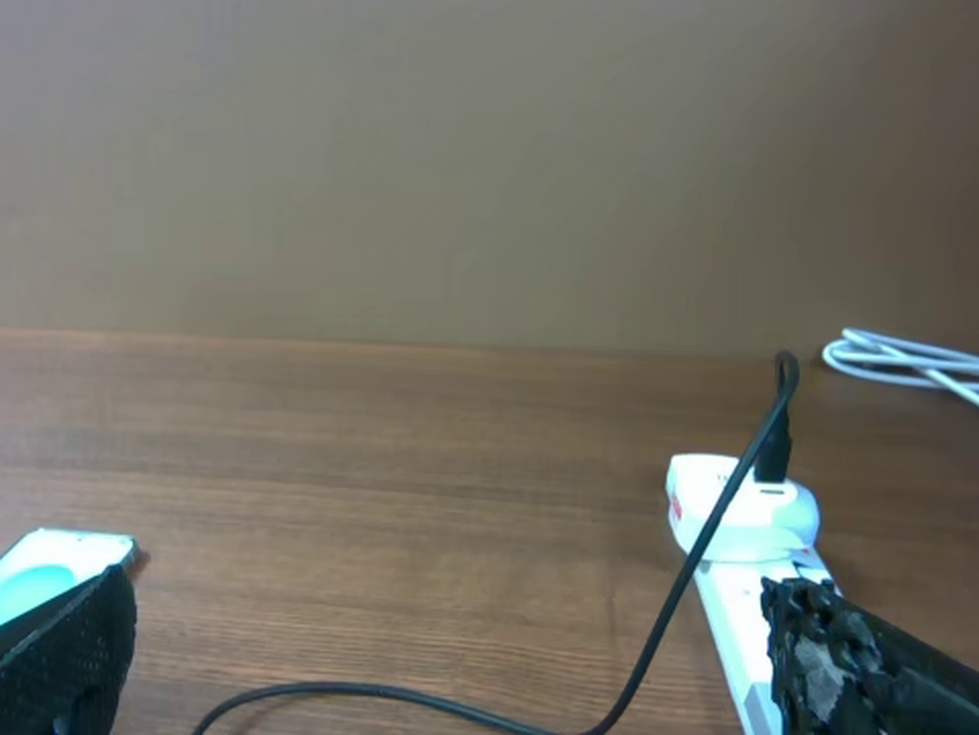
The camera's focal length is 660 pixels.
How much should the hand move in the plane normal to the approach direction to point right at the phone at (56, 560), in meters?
Left 0.217 meters and down 0.172 meters
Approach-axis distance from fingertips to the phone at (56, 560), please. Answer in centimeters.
20.6 centimeters
